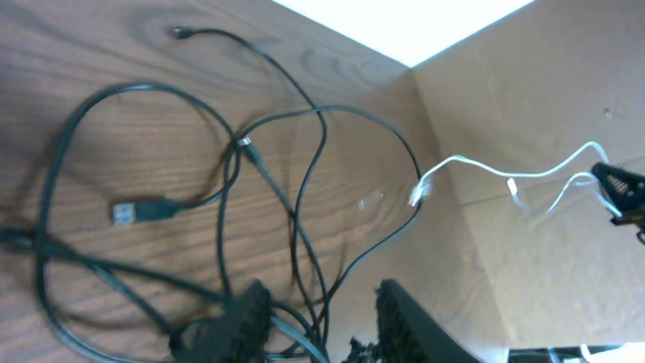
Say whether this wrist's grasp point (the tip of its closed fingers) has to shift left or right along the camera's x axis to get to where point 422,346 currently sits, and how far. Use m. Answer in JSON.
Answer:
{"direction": "right", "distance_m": 0.019}

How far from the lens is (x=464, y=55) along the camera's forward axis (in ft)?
2.801

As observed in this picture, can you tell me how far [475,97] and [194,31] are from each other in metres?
0.755

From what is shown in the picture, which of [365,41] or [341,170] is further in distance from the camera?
[365,41]

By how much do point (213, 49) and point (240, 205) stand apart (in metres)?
0.164

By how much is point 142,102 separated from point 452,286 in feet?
2.075

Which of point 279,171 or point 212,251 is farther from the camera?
point 279,171

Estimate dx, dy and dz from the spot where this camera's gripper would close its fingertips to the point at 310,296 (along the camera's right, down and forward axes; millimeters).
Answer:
(-13, 83, 237)

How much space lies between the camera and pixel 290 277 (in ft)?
1.041

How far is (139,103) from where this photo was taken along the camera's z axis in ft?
0.820

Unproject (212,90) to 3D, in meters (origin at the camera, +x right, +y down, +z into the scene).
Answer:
(-0.108, -0.088, 0.313)

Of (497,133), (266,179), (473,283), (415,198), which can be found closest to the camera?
(266,179)

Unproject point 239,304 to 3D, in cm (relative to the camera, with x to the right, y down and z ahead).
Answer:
(-2.0, 2.8, 7.6)

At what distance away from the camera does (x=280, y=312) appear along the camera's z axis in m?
0.295

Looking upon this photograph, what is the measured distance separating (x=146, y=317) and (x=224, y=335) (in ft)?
0.600

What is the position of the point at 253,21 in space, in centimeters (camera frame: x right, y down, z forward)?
(-8.8, -19.7, 40.1)

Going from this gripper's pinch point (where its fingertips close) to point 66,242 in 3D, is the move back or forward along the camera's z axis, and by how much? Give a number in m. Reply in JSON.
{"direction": "forward", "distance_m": 0.092}

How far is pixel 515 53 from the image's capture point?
79.2cm

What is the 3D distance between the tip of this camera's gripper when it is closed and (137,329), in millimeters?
168

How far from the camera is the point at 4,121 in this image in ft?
0.599

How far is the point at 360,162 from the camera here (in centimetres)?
51.0

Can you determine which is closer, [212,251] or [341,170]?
[212,251]

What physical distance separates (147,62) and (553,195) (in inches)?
35.12

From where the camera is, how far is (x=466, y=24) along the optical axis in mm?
769

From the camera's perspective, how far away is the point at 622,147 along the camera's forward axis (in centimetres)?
71.4

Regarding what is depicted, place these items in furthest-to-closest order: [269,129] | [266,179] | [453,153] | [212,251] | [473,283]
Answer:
[453,153] → [473,283] → [269,129] → [266,179] → [212,251]

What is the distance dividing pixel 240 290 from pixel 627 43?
2.969 ft
